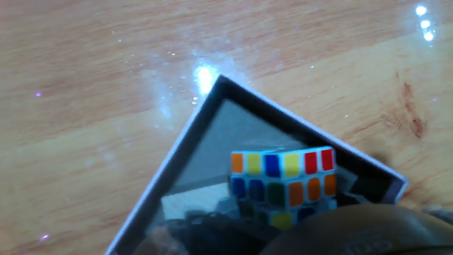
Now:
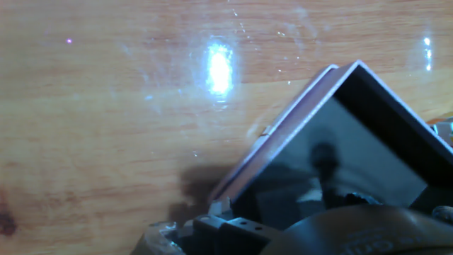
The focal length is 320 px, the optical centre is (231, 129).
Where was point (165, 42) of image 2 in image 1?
[60, 87]
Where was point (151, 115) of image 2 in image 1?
[60, 162]
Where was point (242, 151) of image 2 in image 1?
hidden
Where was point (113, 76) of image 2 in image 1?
[16, 131]
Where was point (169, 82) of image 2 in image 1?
[71, 125]
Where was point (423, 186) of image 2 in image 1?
[354, 177]
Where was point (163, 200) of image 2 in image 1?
[88, 243]
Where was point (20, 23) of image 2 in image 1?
out of view
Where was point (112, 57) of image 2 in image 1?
[11, 113]
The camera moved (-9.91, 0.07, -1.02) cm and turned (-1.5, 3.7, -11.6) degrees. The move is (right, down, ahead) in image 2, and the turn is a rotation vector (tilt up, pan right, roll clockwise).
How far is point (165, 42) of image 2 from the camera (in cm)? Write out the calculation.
Same point in image 1: (60, 87)
Lens distortion: small
Without the rotation = (60, 87) rotated by (1.5, -3.7, 11.6) degrees = (45, 40)
Shift in x = 45 - 165 = -120 px
Pixels from centre = 45 - 231 = -186 px
Depth = (focal length × move right - pixels from centre × move ahead) / shift = (320 × (-9.91) - (-186) × (-1.02)) / (-120) = (-3171.2 - 189.72) / (-120) = -3360.92 / (-120) = 28.0 cm
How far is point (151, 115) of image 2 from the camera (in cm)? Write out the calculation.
Same point in image 1: (60, 162)
Lens distortion: small
Without the rotation = (60, 162) rotated by (1.5, -3.7, 11.6) degrees = (30, 116)
Shift in x = 30 - 151 = -121 px
Pixels from centre = 30 - 231 = -201 px
Depth = (focal length × move right - pixels from centre × move ahead) / shift = (320 × (-9.91) - (-201) × (-1.02)) / (-121) = (-3171.2 - 205.02) / (-121) = -3376.22 / (-121) = 27.9 cm
